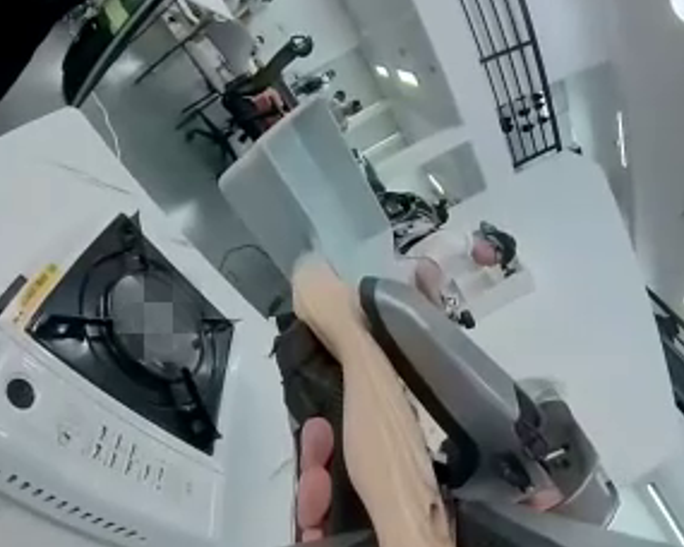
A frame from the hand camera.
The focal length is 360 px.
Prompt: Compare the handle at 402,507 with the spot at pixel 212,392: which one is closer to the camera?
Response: the handle at 402,507

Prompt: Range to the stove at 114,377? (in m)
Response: 0.335 meters

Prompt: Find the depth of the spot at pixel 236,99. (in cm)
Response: 290.6 centimeters

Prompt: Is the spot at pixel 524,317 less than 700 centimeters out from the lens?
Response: yep

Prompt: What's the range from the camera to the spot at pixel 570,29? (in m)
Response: 3.776 meters

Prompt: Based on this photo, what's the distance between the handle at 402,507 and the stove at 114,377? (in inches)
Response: 13.7 inches

